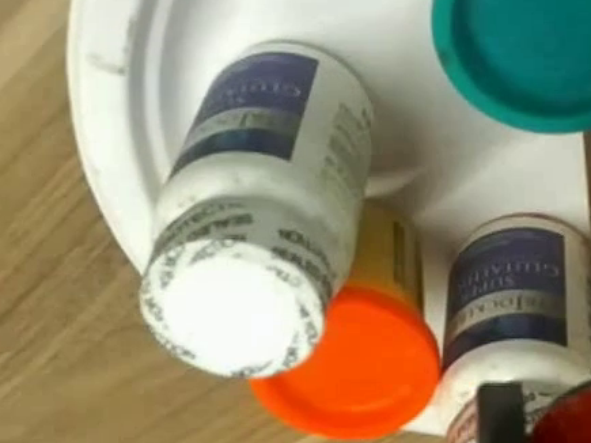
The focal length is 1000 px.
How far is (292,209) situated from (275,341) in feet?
0.096

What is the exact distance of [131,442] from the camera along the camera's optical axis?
0.381 m

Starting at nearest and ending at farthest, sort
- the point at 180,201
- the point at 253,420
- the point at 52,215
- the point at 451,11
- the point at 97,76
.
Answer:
the point at 451,11
the point at 180,201
the point at 97,76
the point at 52,215
the point at 253,420

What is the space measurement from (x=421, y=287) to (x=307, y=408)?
0.047 metres

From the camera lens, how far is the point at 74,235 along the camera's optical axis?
0.326 metres

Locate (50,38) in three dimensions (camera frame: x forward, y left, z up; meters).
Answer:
(0.286, 0.063, 0.048)

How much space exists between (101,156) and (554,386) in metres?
0.134

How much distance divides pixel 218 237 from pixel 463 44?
0.064 metres

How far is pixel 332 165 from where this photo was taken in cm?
23.3

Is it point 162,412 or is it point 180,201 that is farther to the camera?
point 162,412

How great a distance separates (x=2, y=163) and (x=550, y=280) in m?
0.164

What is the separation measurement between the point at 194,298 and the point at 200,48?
84 millimetres

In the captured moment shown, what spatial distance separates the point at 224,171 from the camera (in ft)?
0.728

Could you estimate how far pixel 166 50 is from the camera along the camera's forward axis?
26.8 centimetres

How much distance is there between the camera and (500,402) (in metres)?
0.149

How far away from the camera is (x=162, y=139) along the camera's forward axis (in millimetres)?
281

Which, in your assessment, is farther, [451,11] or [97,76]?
[97,76]

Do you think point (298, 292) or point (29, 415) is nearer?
point (298, 292)

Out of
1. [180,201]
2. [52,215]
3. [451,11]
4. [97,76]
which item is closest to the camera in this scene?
[451,11]

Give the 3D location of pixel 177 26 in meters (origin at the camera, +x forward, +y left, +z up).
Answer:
(0.265, 0.028, 0.048)

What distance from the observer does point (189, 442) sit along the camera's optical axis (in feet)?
1.234

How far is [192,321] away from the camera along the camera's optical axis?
0.219m

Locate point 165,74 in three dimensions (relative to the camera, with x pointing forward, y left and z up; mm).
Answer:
(272, 32, 37)
